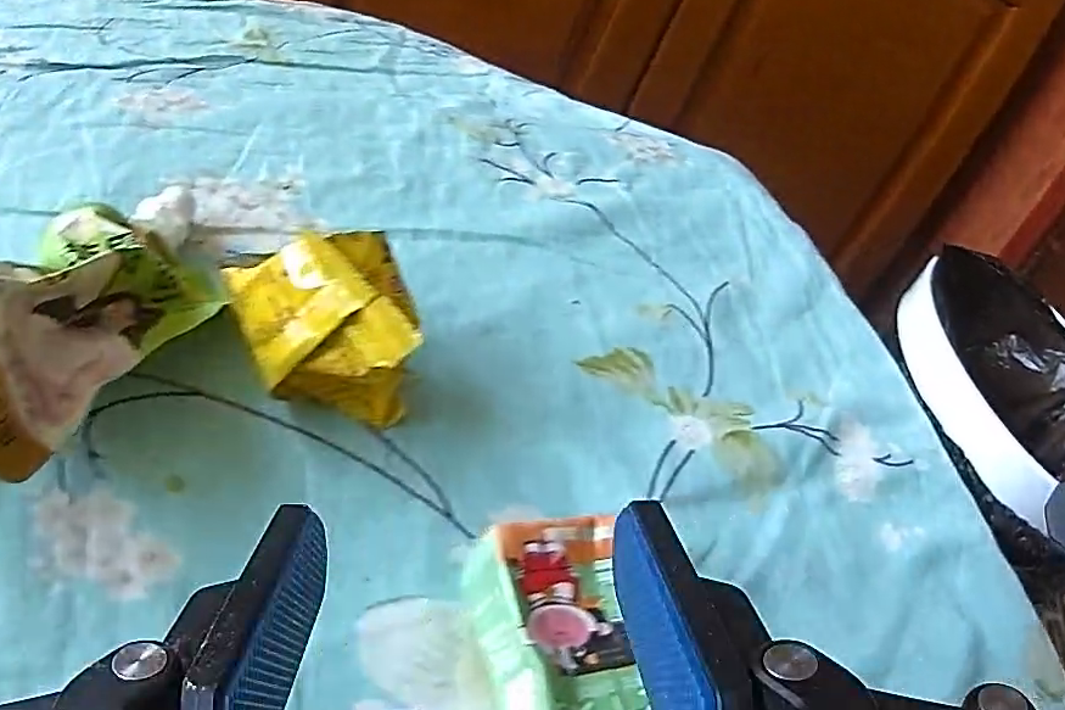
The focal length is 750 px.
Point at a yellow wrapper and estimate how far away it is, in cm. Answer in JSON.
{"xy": [325, 312], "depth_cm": 20.4}
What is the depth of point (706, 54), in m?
0.831
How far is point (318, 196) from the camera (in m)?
0.303
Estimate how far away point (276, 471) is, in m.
0.213
